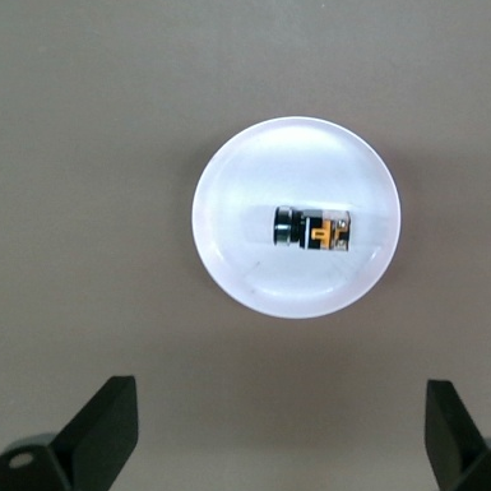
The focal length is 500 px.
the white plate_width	18 centimeters
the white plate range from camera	44 centimeters
